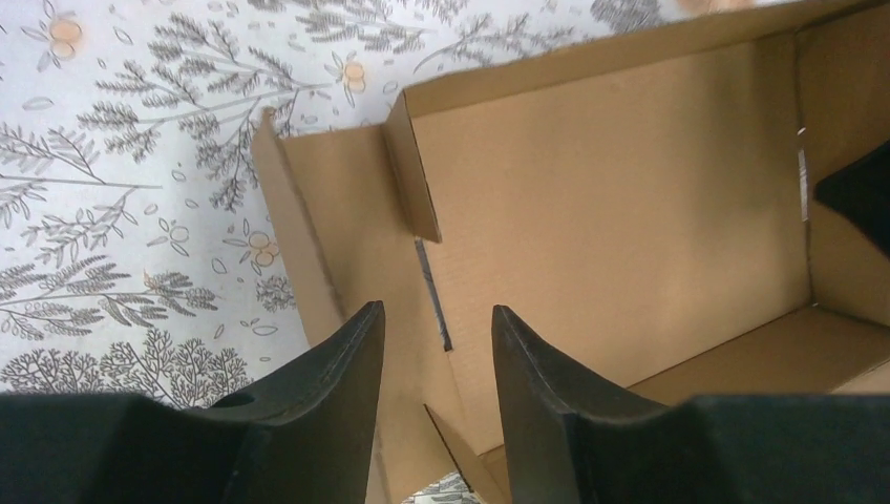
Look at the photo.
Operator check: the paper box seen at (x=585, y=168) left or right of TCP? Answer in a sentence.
To line up with the paper box seen at (x=585, y=168), the gripper must shift right.
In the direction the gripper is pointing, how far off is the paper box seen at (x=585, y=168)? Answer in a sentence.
The fingertips would draw even with the paper box seen at (x=585, y=168) after a forward move of 0.116 m.
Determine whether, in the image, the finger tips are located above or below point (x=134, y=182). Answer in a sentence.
The finger tips appear below point (x=134, y=182) in the image.
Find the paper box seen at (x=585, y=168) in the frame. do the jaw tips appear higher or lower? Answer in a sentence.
The jaw tips are lower in the frame.
